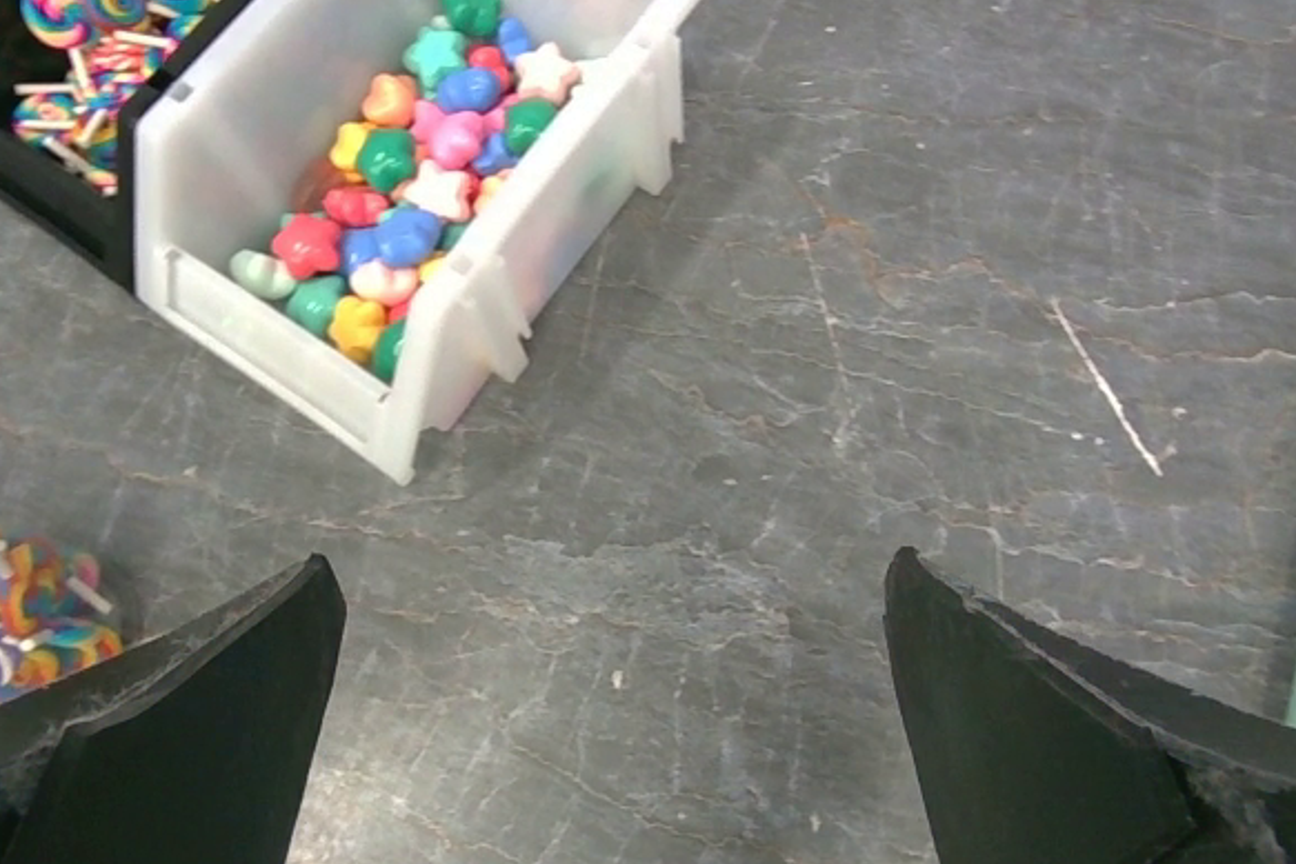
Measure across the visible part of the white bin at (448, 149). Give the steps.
True size ~ 13.1 cm
Opposite edges: (254, 1), (585, 253)
Size in the image = sqrt((585 - 254)**2 + (253 - 1)**2) = 416 px
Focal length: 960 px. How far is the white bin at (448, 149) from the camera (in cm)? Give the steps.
Depth = focal length * true size / size in the image = 960 * 13.1 / 416 = 30.2 cm
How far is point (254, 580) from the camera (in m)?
0.325
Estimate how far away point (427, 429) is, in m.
0.337
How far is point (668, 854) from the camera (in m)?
0.287
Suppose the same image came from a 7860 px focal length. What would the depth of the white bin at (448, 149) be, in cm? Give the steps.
Depth = focal length * true size / size in the image = 7860 * 13.1 / 416 = 247.5 cm
